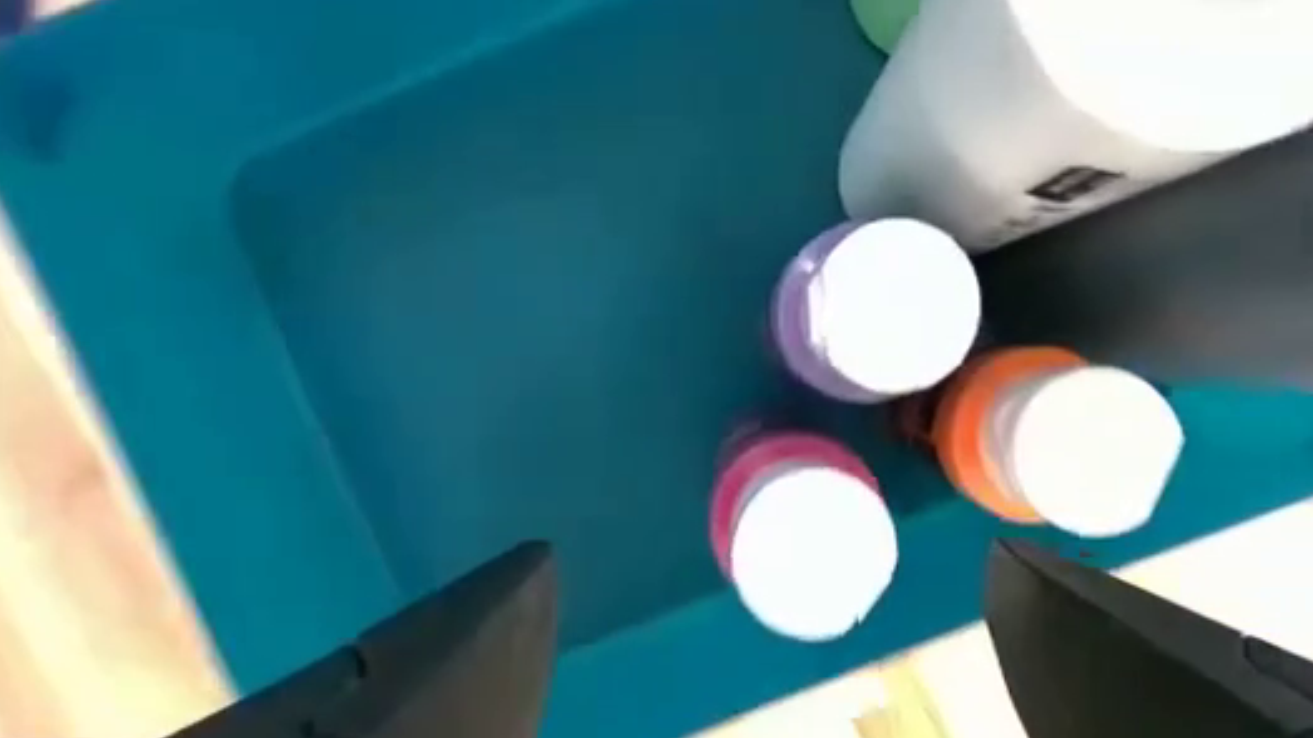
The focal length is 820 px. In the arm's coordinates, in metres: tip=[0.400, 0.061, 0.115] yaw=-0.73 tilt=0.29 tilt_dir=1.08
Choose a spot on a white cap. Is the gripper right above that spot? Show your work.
White cap: at (814, 530)
Spot straight below the gripper: (787, 545)
Gap right in the picture: about 0.004 m
Gap up in the picture: about 0.002 m
Picture right, in the arm's axes = (cos(yaw), sin(yaw)) = (cos(-0.73), sin(-0.73)) = (0.745, -0.667)
Picture up, in the arm's axes = (-sin(yaw), cos(yaw)) = (0.667, 0.745)
Move = gap right * picture right + gap up * picture up = 0.004 * (0.745, -0.667) + 0.002 * (0.667, 0.745) = (0.004, -0.001) m
New position = tip + move = (0.400, 0.061) + (0.004, -0.001) = (0.404, 0.060) m
Length of the move = sqrt(0.004^2 + (-0.001)^2) = 0.004 m
Lined up (within 0.02 m)? 0.004 < 0.02, so yes
